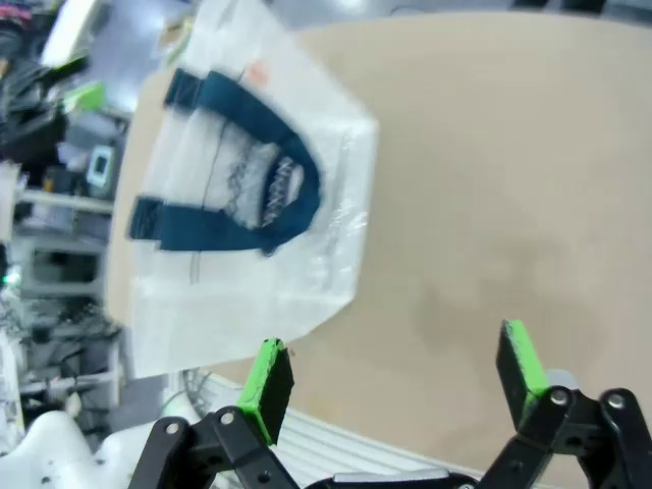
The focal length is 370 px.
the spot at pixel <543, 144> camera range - 38.3 centimeters
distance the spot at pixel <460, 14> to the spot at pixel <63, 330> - 192.2 centimeters
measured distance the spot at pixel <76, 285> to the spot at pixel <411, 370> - 171.3 centimeters
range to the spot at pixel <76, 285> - 151.2 centimeters
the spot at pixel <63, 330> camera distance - 143.7 centimeters
